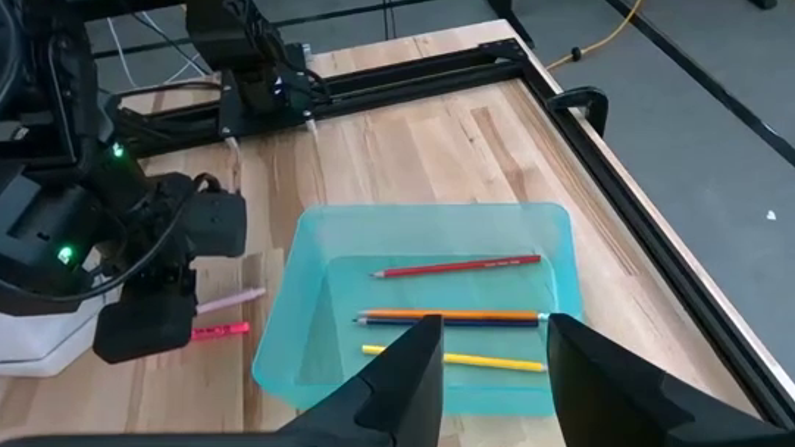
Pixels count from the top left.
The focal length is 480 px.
**Question:** Looking at the wrist feed, should the fingers be moved up or down to point at the yellow stick at [468, 360]?
**Answer:** down

